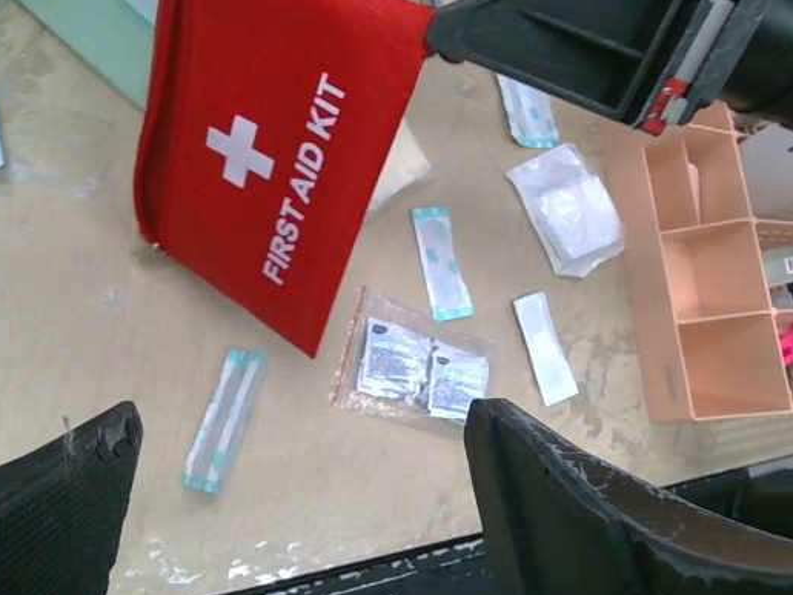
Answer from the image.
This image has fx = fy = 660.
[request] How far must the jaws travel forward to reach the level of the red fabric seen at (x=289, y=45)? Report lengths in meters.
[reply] 0.179m
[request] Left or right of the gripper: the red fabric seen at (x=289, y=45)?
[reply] Left
